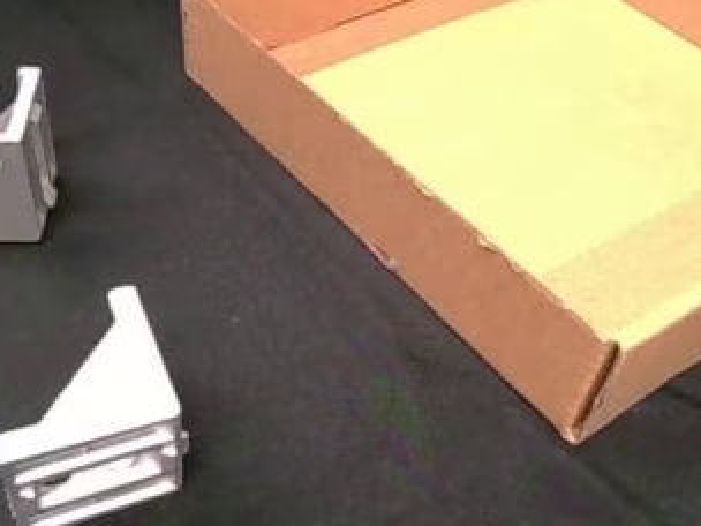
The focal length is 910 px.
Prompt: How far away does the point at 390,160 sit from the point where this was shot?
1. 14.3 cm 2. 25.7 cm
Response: 2

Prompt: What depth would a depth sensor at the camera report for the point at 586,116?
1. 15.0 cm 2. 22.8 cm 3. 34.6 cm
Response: 3

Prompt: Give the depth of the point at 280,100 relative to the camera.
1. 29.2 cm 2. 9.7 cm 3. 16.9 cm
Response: 1

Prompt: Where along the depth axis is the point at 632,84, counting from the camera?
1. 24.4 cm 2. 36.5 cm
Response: 2

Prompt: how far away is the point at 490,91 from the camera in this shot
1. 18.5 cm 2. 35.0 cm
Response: 2

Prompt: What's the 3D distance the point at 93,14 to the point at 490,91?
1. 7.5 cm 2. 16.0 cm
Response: 2

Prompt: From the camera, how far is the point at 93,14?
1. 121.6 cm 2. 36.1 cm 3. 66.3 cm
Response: 2

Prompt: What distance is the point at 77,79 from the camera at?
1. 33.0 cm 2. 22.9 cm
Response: 1

